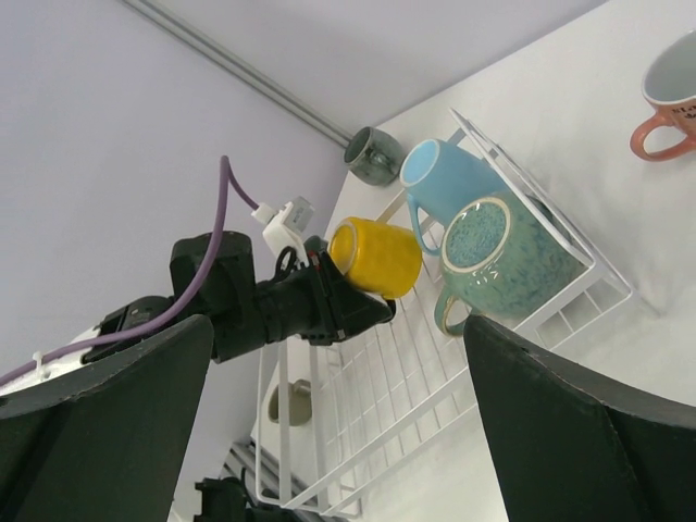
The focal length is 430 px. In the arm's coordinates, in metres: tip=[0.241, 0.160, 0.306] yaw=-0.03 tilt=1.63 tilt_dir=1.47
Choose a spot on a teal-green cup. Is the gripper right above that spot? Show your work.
Teal-green cup: pixel (504, 265)
Where the gripper would land: (688, 491)
Error right in the image ≈ -0.008 m
Error up in the image ≈ 0.138 m
Image right, in the arm's axes = (cos(yaw), sin(yaw)) = (cos(-0.03), sin(-0.03)) = (1.000, -0.030)
Image up, in the arm's axes = (-sin(yaw), cos(yaw)) = (0.030, 1.000)
Move = error right · image right + error up · image up = -0.008 · (1.000, -0.030) + 0.138 · (0.030, 1.000) = (-0.004, 0.138) m
Goal = tip + move = (0.241, 0.160) + (-0.004, 0.138) = (0.237, 0.298) m
Length of the move = √((-0.004)² + 0.138²) = 0.138 m
Lined up (within 0.02 m)? 0.138 ≥ 0.02, so no
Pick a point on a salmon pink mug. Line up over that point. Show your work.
Salmon pink mug: pixel (670, 76)
Where the gripper would land: (688, 491)
Error right in the image ≈ 0.157 m, after correcting for the viewing angle (in raw pixels, the point is left of the landing spot)
Error up in the image ≈ 0.249 m
Image right, in the arm's axes = (cos(yaw), sin(yaw)) = (cos(-0.03), sin(-0.03)) = (1.000, -0.030)
Image up, in the arm's axes = (-sin(yaw), cos(yaw)) = (0.030, 1.000)
Move = error right · image right + error up · image up = 0.157 · (1.000, -0.030) + 0.249 · (0.030, 1.000) = (0.164, 0.244) m
Goal = tip + move = (0.241, 0.160) + (0.164, 0.244) = (0.405, 0.404) m
Length of the move = √(0.164² + 0.244²) = 0.294 m
Lined up already (within 0.02 m)? 0.294 ≥ 0.02, so no
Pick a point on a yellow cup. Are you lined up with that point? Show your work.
Yellow cup: pixel (377, 256)
Where the gripper would land: (688, 491)
Error right in the image ≈ -0.131 m
Error up in the image ≈ 0.243 m
Image right, in the arm's axes = (cos(yaw), sin(yaw)) = (cos(-0.03), sin(-0.03)) = (1.000, -0.030)
Image up, in the arm's axes = (-sin(yaw), cos(yaw)) = (0.030, 1.000)
Move = error right · image right + error up · image up = -0.131 · (1.000, -0.030) + 0.243 · (0.030, 1.000) = (-0.124, 0.247) m
Goal = tip + move = (0.241, 0.160) + (-0.124, 0.247) = (0.117, 0.407) m
Length of the move = √((-0.124)² + 0.247²) = 0.276 m
Lined up (within 0.02 m)? 0.276 ≥ 0.02, so no
